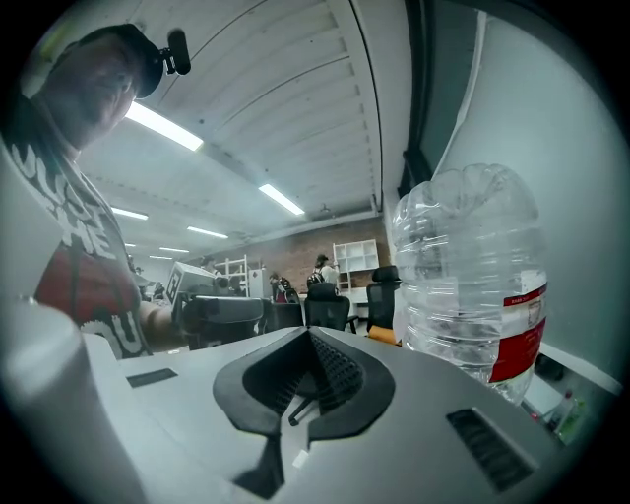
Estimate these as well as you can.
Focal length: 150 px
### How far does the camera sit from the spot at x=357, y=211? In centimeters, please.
367.5 cm.

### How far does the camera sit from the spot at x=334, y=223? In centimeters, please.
373.4 cm.

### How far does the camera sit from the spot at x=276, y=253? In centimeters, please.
439.2 cm.

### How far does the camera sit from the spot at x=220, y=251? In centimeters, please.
508.8 cm.

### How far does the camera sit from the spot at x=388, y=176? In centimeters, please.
207.5 cm.

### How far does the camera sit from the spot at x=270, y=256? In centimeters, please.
445.4 cm.

